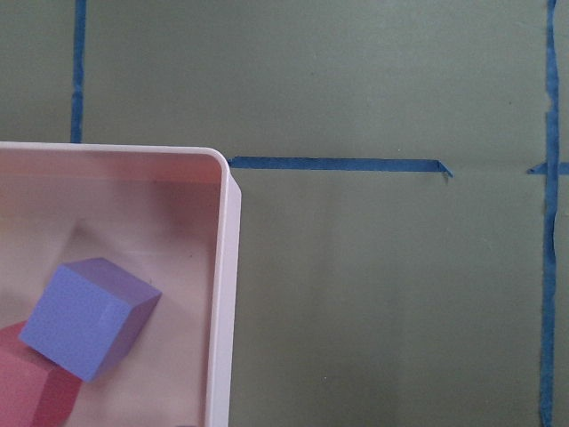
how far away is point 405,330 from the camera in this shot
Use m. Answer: Point 405,330 sits about 0.335 m away.
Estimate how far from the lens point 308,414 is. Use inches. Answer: Around 13.3 in.
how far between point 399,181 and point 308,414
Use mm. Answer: I'd say 206 mm.
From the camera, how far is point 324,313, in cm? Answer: Maybe 33.9 cm.
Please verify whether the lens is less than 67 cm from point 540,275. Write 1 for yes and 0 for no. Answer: 1
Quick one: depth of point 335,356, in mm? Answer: Around 337 mm.
